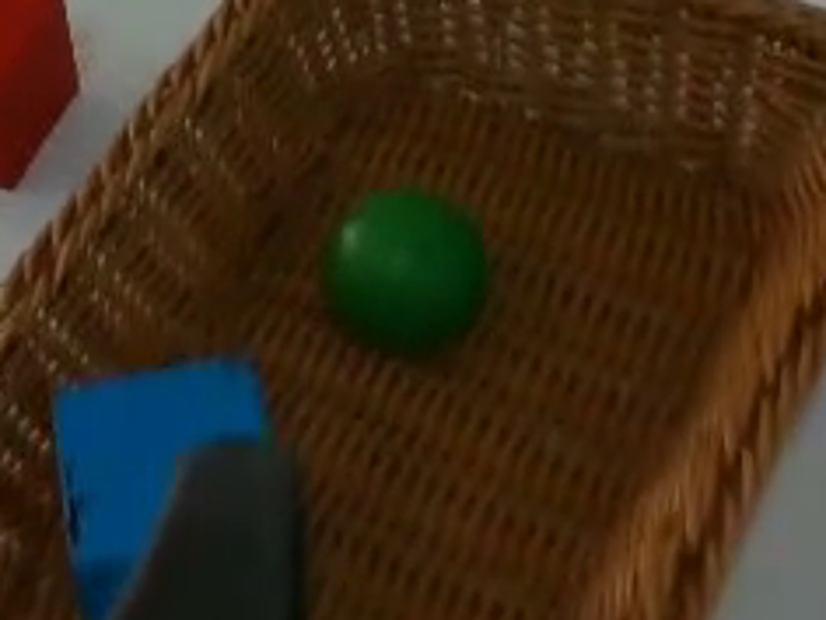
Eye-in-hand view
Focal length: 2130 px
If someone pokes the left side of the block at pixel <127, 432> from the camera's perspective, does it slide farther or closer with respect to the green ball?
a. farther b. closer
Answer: b. closer
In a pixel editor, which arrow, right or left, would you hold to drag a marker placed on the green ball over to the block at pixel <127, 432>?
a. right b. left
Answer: b. left
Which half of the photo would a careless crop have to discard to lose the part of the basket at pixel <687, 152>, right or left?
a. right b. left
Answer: a. right
